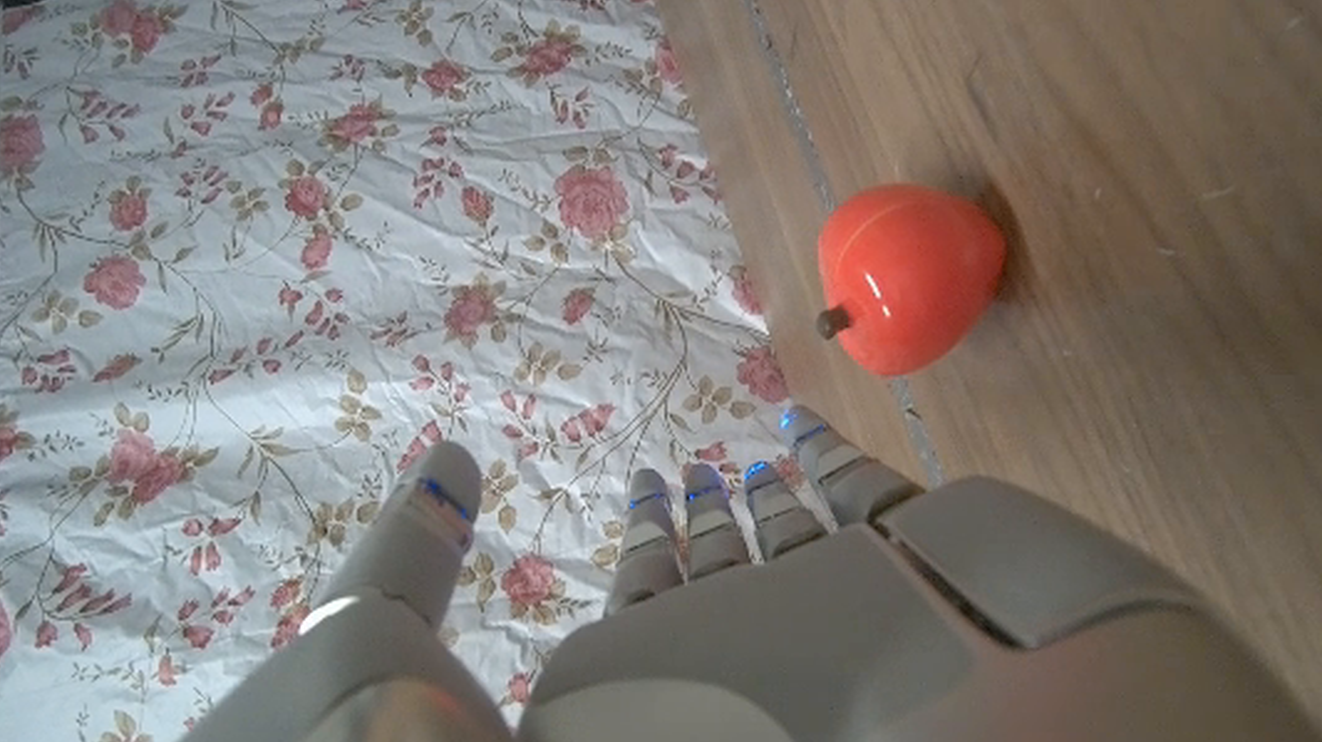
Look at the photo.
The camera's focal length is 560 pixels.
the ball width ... 6 cm
